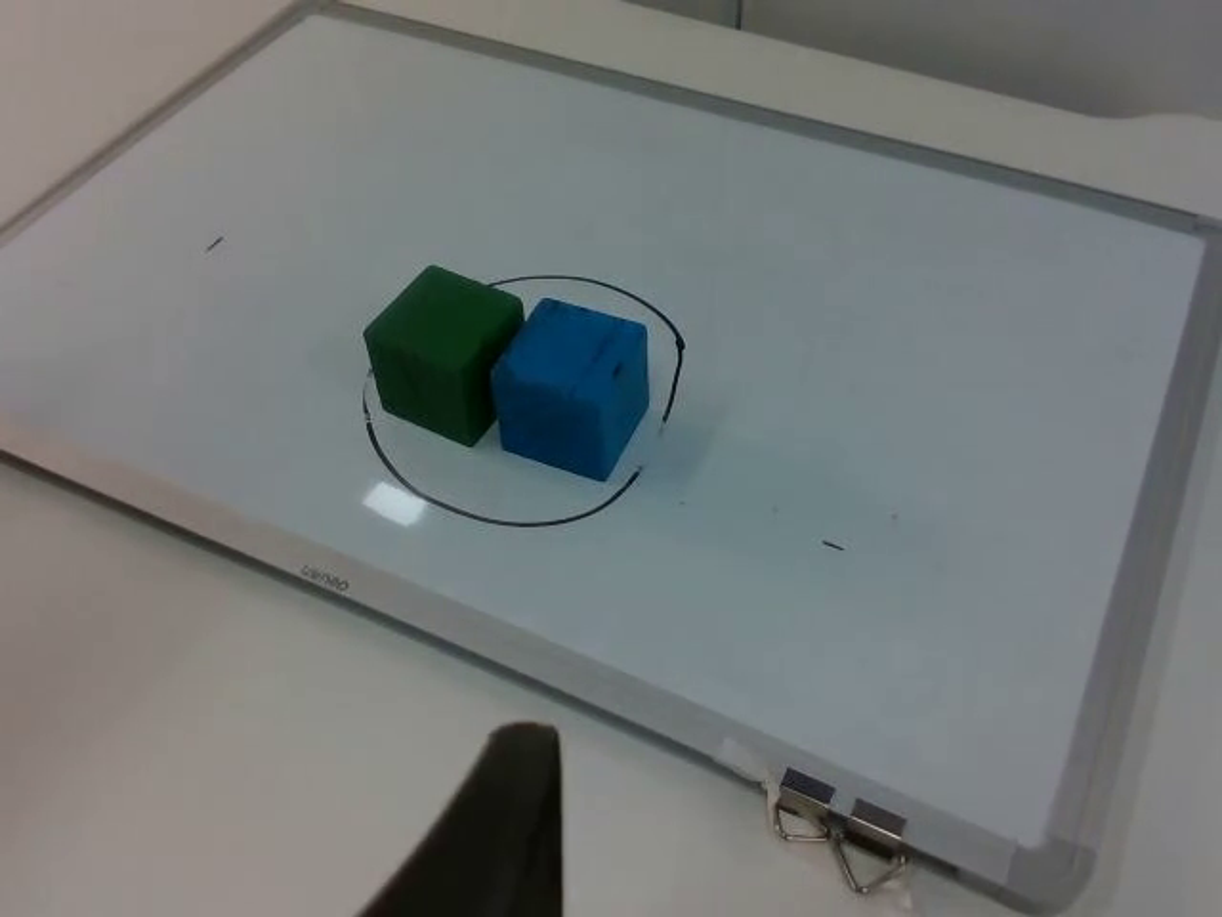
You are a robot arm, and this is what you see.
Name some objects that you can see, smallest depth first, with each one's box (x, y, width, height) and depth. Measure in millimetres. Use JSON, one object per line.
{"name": "metal binder clip", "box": [769, 768, 140, 128], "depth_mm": 389}
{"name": "blue cube", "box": [491, 298, 158, 183], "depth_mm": 457}
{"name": "whiteboard", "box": [0, 19, 1203, 827], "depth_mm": 474}
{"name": "green cube", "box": [365, 266, 158, 179], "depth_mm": 475}

